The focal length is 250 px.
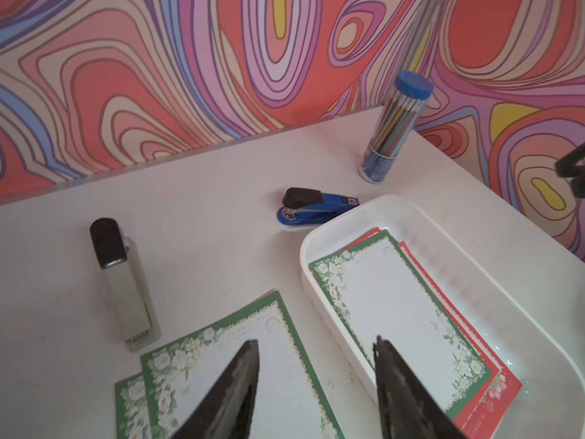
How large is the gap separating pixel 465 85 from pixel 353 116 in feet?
1.023

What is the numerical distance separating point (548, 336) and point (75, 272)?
24.66 inches

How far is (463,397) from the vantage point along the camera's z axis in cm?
30.6

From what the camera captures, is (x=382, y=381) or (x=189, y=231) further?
(x=189, y=231)

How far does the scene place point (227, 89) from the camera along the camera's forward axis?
50.6 cm

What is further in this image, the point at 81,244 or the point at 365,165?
the point at 365,165

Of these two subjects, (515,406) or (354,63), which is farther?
(354,63)

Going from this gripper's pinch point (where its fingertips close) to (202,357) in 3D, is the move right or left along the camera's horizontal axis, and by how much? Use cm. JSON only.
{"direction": "left", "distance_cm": 11.5}

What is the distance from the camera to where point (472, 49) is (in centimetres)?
58.7

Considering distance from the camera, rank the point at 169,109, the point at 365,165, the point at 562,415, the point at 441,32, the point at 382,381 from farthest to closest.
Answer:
the point at 441,32
the point at 365,165
the point at 169,109
the point at 562,415
the point at 382,381

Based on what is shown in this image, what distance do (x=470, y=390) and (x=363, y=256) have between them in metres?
0.221

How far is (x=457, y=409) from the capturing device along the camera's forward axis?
0.976 feet

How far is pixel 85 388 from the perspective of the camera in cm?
27.7

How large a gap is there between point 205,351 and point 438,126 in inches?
32.24

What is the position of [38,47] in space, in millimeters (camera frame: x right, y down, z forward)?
(-314, -201, 335)

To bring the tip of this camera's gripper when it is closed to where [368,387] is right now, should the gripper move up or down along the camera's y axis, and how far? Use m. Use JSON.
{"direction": "down", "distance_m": 0.134}

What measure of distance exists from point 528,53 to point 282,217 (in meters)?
0.660

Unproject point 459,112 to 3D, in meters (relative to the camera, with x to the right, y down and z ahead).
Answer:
(0.485, -0.291, 0.663)

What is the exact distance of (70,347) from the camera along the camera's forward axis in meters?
0.296

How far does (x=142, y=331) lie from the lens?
0.283m

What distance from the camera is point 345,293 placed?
0.372 meters

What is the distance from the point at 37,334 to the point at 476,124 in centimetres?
94.1

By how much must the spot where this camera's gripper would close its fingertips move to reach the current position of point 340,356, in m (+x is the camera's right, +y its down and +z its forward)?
(0.055, 0.120, 0.225)

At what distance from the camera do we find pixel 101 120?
420 millimetres

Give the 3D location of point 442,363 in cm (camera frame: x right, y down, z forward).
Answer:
(21.2, 19.0, 32.8)

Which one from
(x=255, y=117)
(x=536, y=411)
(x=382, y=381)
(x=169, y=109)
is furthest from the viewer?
(x=255, y=117)

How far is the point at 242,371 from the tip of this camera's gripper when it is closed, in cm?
3.0
